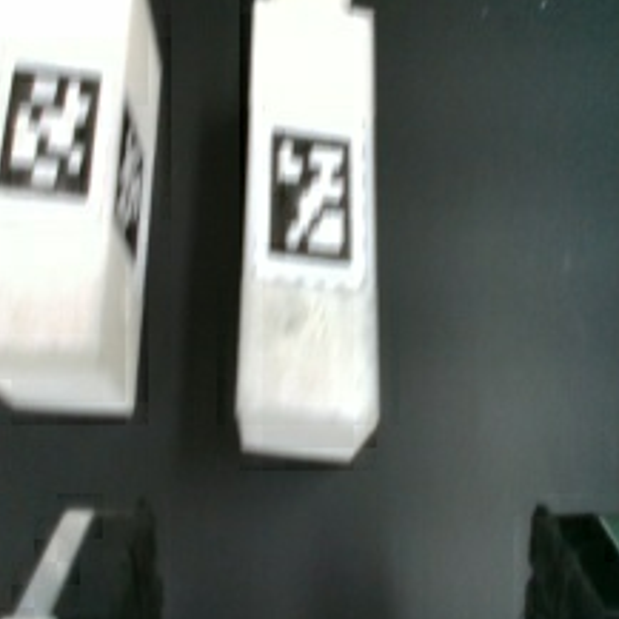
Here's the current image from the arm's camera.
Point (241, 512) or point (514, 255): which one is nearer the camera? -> point (241, 512)
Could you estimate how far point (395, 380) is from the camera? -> about 0.132 m
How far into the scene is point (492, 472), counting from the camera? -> about 0.130 m
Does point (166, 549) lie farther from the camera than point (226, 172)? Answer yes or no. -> no
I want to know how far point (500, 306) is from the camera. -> about 0.140 m
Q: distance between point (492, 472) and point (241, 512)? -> about 0.072 m
